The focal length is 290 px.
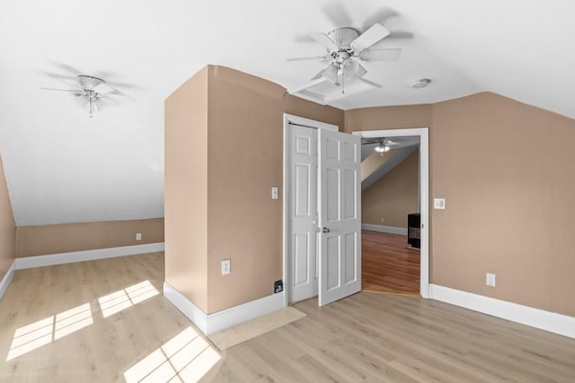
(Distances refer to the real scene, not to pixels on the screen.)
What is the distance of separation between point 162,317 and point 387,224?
277 inches

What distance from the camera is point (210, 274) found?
2.69 m

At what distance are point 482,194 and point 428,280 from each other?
48.3 inches

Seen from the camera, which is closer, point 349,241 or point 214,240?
point 214,240

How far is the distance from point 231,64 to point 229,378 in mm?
2607

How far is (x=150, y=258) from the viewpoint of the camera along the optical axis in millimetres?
5557

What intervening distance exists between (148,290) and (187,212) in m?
1.58

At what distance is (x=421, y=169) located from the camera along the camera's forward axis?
3.70 meters

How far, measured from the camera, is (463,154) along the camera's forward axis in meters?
3.38

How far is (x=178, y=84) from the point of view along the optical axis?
10.3 ft

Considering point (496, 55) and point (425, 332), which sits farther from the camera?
point (425, 332)

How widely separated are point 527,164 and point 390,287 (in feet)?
7.09

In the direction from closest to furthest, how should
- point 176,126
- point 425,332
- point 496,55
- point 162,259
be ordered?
point 496,55 → point 425,332 → point 176,126 → point 162,259

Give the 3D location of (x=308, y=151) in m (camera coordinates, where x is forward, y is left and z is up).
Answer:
(3.51, -0.26, 0.49)

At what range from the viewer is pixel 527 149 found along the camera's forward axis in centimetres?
292

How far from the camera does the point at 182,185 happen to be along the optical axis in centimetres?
316

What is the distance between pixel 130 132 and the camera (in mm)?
4005

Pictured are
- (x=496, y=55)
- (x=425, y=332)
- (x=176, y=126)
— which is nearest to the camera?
(x=496, y=55)

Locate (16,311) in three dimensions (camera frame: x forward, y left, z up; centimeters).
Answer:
(321, 301, -134)

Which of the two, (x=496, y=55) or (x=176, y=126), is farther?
(x=176, y=126)

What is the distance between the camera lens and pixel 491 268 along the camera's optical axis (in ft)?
10.4

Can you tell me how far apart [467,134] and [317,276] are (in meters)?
2.48

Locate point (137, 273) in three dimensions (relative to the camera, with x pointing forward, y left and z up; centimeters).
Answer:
(465, 242, -132)
